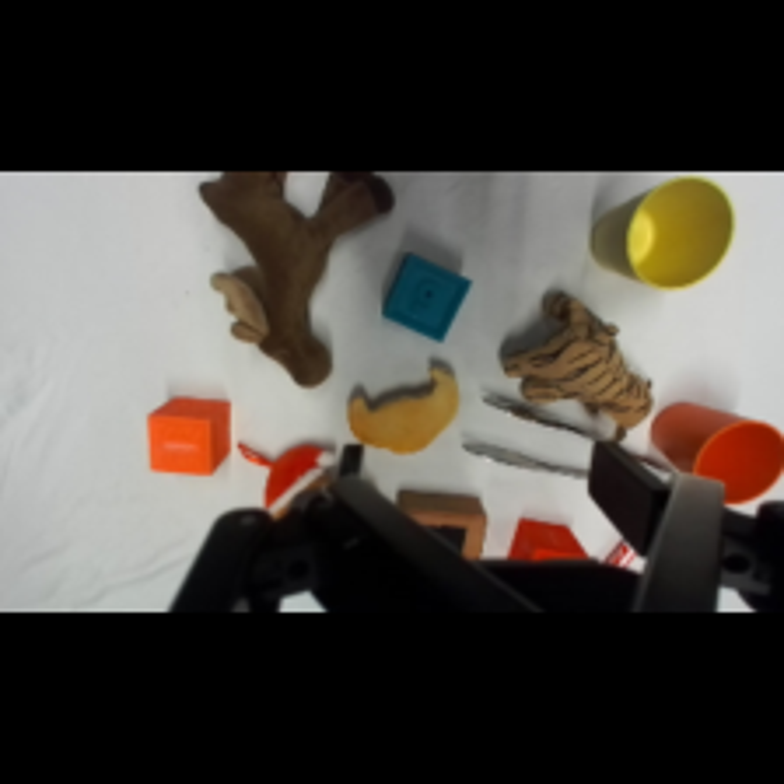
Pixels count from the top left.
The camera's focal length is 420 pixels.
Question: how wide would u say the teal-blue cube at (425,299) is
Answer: 0.06 m

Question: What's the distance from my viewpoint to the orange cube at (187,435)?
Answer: 0.38 m

